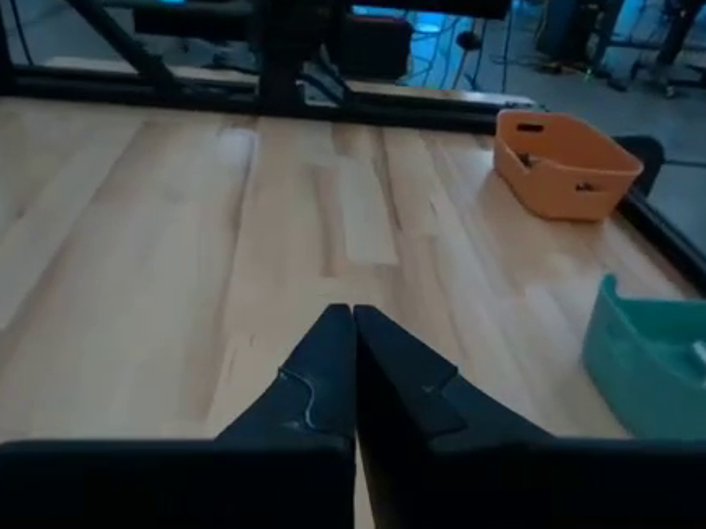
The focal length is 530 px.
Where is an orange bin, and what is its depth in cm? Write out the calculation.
Position in the image: (568, 170)
Endpoints: (495, 161), (638, 174)
Apparent span = sqrt((638 - 495)**2 + (174 - 161)**2) = 144 px
Actual span ~ 13.8 cm
Depth = focal length * actual span / apparent span = 530 * 13.8 / 144 = 50.8 cm
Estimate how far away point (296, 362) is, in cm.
7.7
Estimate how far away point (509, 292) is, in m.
0.412
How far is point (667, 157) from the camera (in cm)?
297.5
